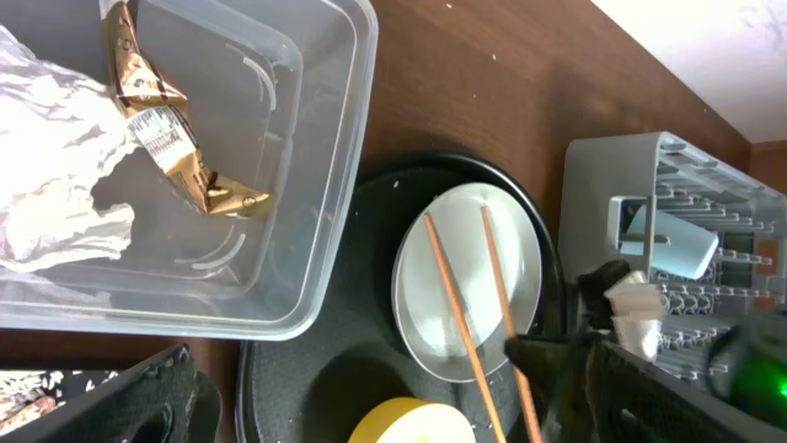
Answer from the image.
tool tip to the gold wrapper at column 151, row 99 ... 21 centimetres
fingertips → the wooden chopstick at column 431, row 223 ... 27 centimetres
distance, fingertips to the white napkin at column 64, row 140 ... 21 centimetres
